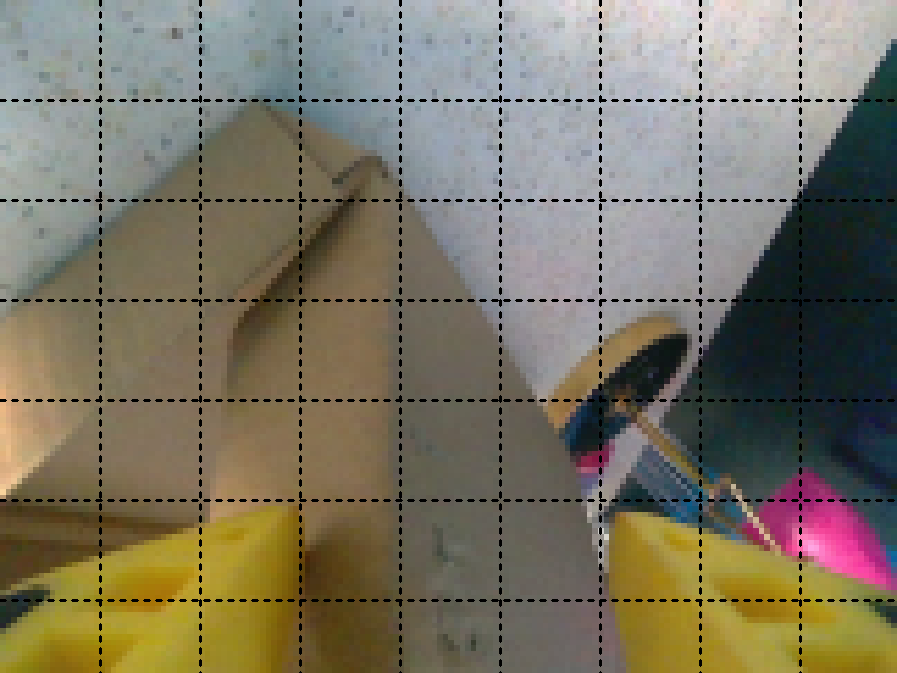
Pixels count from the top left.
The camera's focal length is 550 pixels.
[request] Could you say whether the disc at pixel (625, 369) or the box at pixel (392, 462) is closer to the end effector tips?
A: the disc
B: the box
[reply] B
